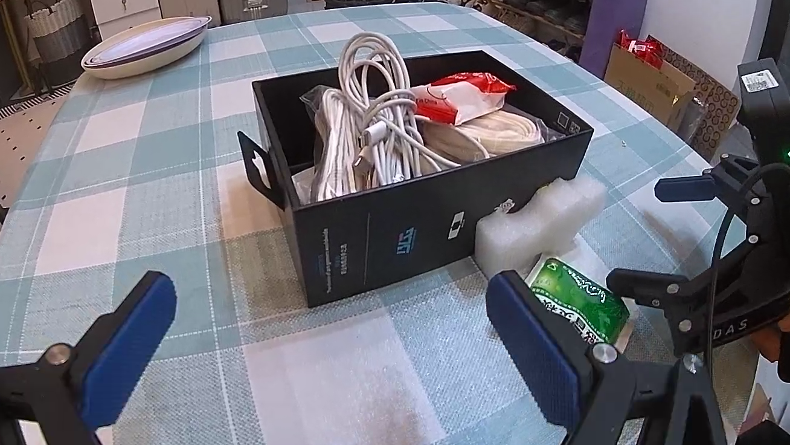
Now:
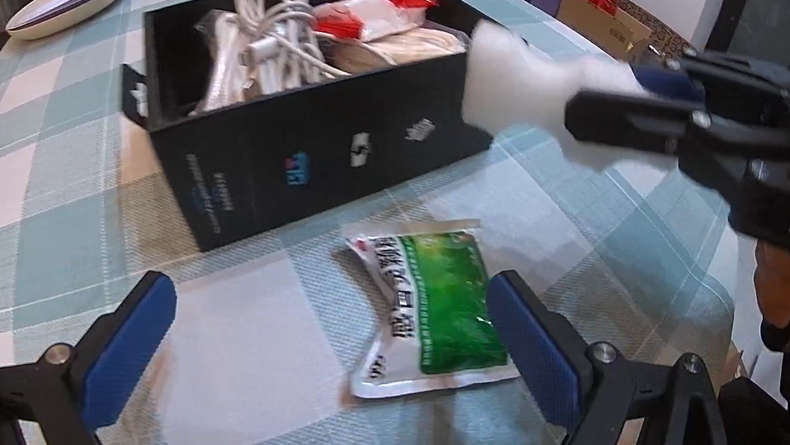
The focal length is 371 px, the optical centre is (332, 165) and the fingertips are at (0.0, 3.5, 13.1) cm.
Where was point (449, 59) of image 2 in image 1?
[533, 150]
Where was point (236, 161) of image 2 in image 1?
[359, 235]
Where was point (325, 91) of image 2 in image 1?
[438, 180]
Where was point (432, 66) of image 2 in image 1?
[520, 158]
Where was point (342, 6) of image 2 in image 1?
[438, 92]
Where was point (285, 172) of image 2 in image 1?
[397, 244]
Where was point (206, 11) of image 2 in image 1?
[312, 86]
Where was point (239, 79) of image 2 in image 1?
[349, 155]
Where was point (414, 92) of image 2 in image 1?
[504, 178]
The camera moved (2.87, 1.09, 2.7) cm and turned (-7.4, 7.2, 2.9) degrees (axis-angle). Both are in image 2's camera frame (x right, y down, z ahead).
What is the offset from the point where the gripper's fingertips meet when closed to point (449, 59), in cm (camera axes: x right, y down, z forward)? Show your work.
In image 1: (533, 150)
Lens distortion: too large to triangulate
Depth by eye ≈ 14.8 cm
Right of the camera ≈ 5.0 cm
Down from the camera ≈ -4.5 cm
From the fingertips = (right, down, depth) - fingertips = (5.0, -4.5, 14.8) - (0.0, 3.5, 13.1) = (5.0, -8.0, 1.7) cm
Between the fingers? no
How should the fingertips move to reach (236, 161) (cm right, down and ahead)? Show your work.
In image 1: (359, 235)
Lens distortion: small
Without the rotation = (359, 235) rotated by (7.4, -7.2, -2.9) degrees = (314, 186)
Disparity in x = 314 - 236 = 78 px
Pixels from centre = 314 - 332 = -18 px
Depth = (focal length * move right - pixels from centre * move ahead) / disparity = (371 * 2.87 - (-18) * 2.7) / 78 = (1064.77 - (-48.6)) / 78 = 1113.37 / 78 = 14.3 cm
Right of the camera = (x - centre x) * depth / focal length = (236 - 332) * 14.3 / 371 = -3.7 cm
Down from the camera = (y - centre y) * depth / focal length = (161 - 165) * 14.3 / 371 = -0.2 cm
From the fingertips = (right, down, depth) - fingertips = (-3.7, -0.2, 14.3) - (0.0, 3.5, 13.1) = (-3.7, -3.7, 1.2) cm
Between the fingers? no
